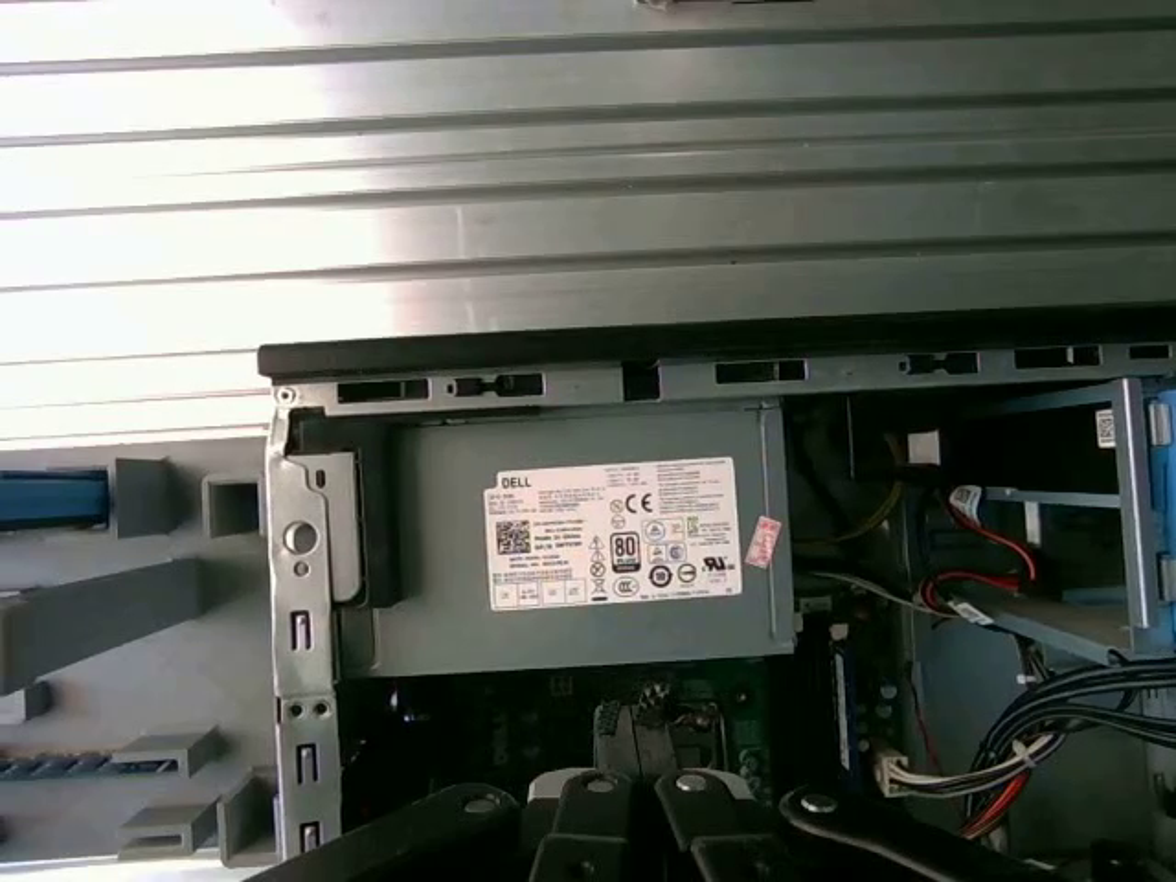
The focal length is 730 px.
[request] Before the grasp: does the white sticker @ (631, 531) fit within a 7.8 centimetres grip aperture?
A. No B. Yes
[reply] B
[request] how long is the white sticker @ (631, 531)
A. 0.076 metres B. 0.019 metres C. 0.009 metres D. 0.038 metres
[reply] A
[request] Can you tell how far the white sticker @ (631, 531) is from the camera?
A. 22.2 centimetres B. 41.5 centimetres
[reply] A
